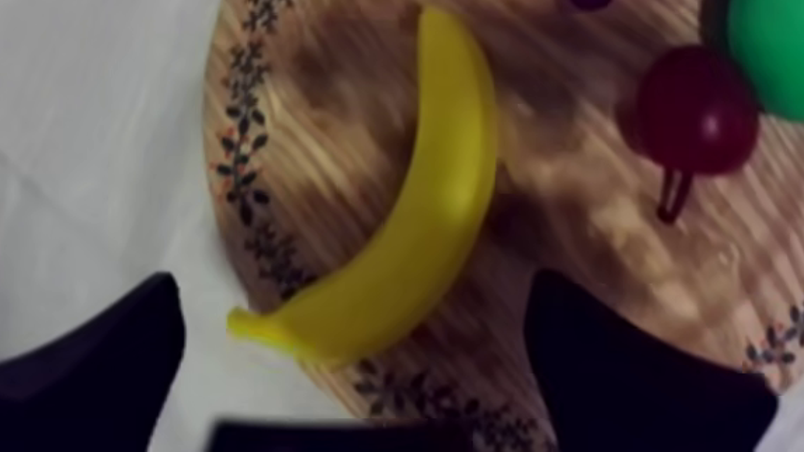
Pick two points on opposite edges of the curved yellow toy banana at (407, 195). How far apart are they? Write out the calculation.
True size ≈ 12.6 cm
Edge pixels: (303, 358), (487, 70)
Size in the image = √((487 − 303)² + (358 − 70)²) = 342 px
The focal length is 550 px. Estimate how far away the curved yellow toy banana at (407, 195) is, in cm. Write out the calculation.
Depth = focal length × true size ÷ size in the image = 550 × 12.6 ÷ 342 = 20.3 cm
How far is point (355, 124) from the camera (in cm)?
22.0
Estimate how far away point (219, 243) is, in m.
0.241
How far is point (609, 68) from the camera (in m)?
0.197
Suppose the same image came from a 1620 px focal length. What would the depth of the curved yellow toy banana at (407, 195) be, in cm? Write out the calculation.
Depth = focal length × true size ÷ size in the image = 1620 × 12.6 ÷ 342 = 59.7 cm
